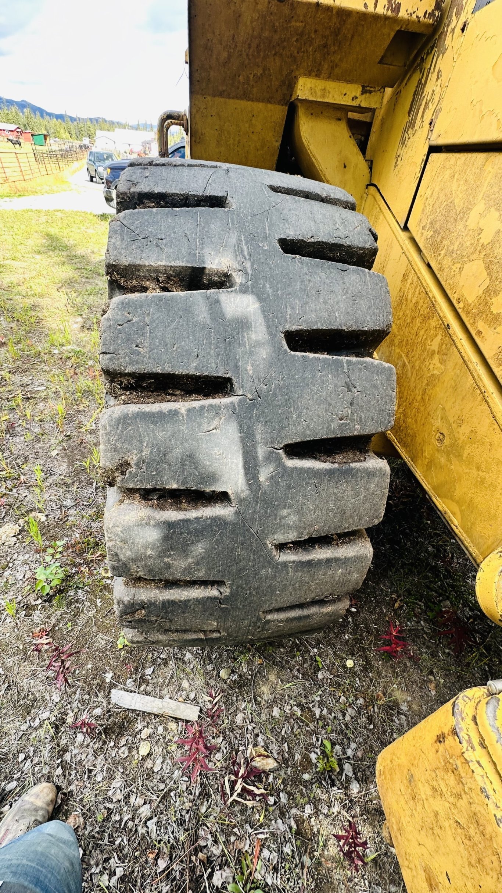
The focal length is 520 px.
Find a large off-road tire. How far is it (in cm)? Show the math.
Location: (240, 402)
Opposite edges: (236, 637), (240, 170)
Size in the image = sqrt((240 - 236)**2 + (637 - 170)**2) = 467 px
True size ~ 153.7 cm
Distance = focal length * true size / size in the image = 520 * 153.7 / 467 = 171.1 cm
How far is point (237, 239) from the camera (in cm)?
171.0
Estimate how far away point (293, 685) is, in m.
2.37
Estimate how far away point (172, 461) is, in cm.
162.2
